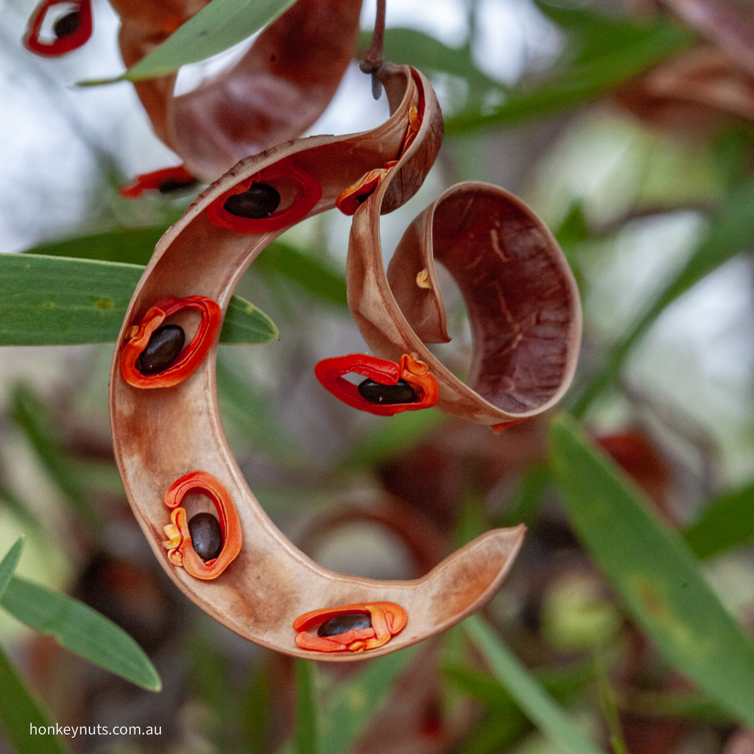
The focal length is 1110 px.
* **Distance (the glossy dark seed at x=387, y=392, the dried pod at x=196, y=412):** 1.9 cm
